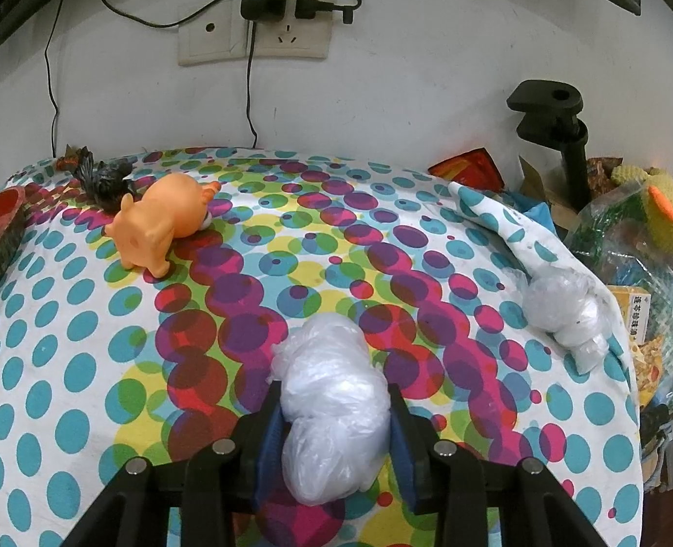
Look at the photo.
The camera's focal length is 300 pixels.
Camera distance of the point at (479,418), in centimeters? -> 12.3 cm.
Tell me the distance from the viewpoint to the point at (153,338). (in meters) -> 0.134 m.
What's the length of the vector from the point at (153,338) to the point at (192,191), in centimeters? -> 9.9 cm.
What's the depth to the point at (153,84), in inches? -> 12.3 in.
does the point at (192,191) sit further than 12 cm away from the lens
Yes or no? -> Yes.
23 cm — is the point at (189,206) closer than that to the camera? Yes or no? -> Yes.
